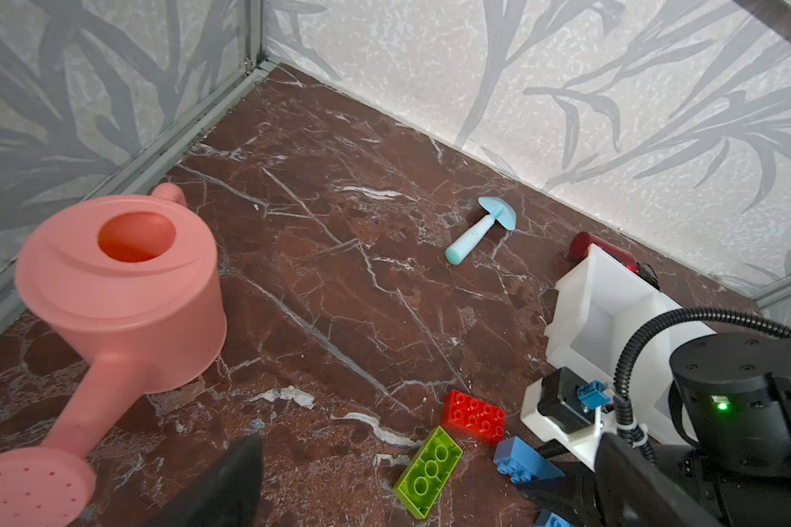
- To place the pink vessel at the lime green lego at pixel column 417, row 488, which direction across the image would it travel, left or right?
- Right
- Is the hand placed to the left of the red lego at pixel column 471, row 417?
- Yes
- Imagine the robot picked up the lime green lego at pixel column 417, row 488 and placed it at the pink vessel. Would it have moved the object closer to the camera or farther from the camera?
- Closer
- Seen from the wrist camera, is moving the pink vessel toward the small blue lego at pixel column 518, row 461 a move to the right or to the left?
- Right
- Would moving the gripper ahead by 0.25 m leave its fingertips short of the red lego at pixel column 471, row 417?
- No
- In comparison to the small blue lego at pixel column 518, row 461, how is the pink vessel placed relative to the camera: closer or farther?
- Closer
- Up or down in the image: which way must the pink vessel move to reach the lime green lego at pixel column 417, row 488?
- Down
